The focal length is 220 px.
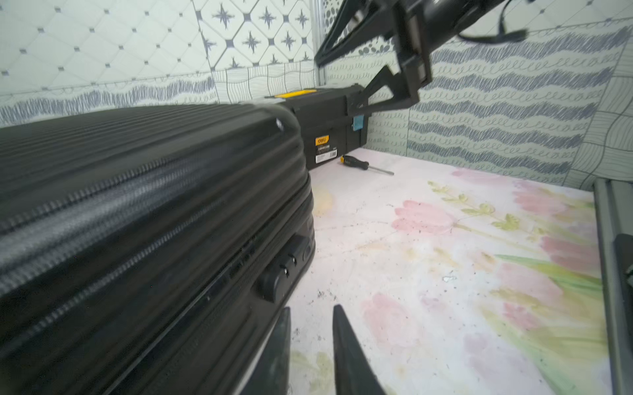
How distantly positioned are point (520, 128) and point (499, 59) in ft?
0.51

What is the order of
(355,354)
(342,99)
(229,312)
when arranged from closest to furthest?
(355,354) → (229,312) → (342,99)

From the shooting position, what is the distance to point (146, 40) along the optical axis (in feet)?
1.56

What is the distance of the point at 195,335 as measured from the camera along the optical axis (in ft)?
0.50

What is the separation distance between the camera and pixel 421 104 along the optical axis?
2.078 ft

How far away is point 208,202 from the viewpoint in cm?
15.0

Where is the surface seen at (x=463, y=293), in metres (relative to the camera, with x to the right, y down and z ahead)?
(0.190, 0.118, 0.278)

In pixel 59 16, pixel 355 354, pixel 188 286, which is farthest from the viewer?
pixel 59 16

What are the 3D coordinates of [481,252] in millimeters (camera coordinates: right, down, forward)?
(250, 84, 328)

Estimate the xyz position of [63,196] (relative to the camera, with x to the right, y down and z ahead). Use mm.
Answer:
(-113, 2, 100)

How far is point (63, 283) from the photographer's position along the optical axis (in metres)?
0.10

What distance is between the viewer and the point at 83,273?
0.329ft

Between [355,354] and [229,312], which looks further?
[229,312]

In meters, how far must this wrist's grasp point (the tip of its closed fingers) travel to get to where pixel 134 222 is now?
0.10

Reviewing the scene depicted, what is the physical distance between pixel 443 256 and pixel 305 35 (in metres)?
0.73

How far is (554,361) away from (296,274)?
0.884 feet

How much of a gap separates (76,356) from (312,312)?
8.61 inches

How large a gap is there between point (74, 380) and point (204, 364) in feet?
0.27

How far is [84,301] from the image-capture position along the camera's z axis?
4.00 inches

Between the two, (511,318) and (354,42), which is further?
(511,318)

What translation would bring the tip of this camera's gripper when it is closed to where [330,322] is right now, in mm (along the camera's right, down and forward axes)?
(21, 95, 170)

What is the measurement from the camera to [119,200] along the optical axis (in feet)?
0.36

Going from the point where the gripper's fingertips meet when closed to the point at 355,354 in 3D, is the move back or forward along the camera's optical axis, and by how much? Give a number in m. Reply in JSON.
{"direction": "back", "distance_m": 0.028}

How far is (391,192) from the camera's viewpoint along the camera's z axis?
0.50 metres

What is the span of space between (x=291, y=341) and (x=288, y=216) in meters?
0.13

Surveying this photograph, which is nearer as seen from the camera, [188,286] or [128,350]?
[128,350]

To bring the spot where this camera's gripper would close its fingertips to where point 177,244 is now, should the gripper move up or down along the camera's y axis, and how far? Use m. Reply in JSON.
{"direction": "up", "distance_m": 0.021}
